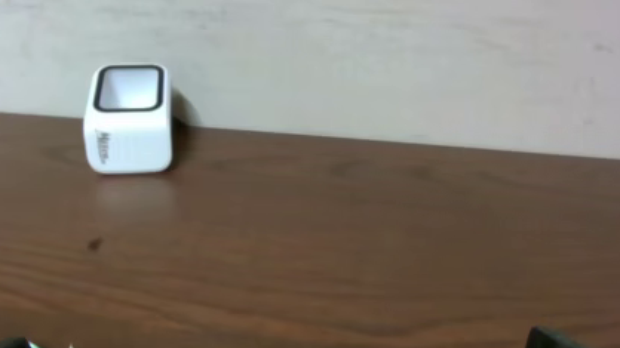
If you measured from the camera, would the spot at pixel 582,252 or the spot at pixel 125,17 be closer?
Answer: the spot at pixel 582,252
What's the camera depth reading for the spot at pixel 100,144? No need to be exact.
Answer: ~0.47 meters
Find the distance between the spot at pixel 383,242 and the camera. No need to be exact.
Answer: ~0.43 meters
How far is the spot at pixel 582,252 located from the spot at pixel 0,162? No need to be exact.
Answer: ~0.59 meters
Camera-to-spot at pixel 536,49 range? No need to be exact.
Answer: ~0.57 meters
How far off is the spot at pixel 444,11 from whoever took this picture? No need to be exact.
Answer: ~0.55 meters
